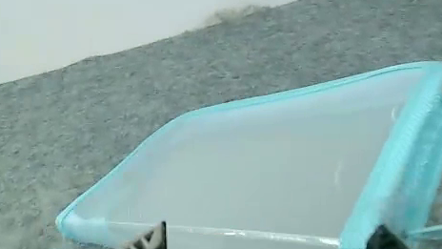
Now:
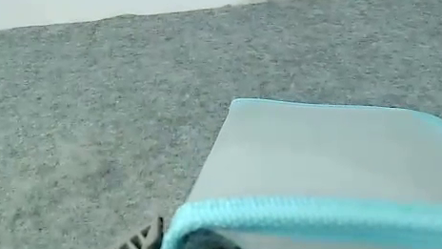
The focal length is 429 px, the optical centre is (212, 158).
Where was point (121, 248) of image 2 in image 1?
on the gripper
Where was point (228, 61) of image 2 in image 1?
[192, 85]
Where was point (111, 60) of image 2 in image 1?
[82, 103]
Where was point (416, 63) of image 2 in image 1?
[369, 56]
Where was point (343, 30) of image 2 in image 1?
[297, 36]
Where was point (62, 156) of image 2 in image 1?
[44, 205]
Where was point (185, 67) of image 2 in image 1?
[152, 97]
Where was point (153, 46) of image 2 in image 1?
[120, 83]
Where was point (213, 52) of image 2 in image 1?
[177, 79]
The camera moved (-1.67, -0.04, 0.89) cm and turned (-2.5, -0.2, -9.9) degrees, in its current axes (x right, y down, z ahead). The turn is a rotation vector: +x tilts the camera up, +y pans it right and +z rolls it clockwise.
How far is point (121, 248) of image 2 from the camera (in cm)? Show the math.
Same point in image 1: it moves with the camera, so can't triangulate
Depth by eye ≈ 11.3 cm
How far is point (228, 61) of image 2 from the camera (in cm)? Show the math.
Same point in image 1: (192, 85)
Lens distortion: small
With the camera's turn undone = (192, 85) rotated by (2.5, 0.2, 9.9) degrees = (208, 63)
Disparity in x = 208 − 228 = -20 px
Pixels from centre = 208 − 212 = -4 px
Depth = (focal length × move right − pixels from centre × move ahead) ÷ disparity = (429 × (-1.67) − (-4) × 0.89) ÷ (-20) = (-716.43 − (-3.56)) ÷ (-20) = -712.87 ÷ (-20) = 35.6 cm
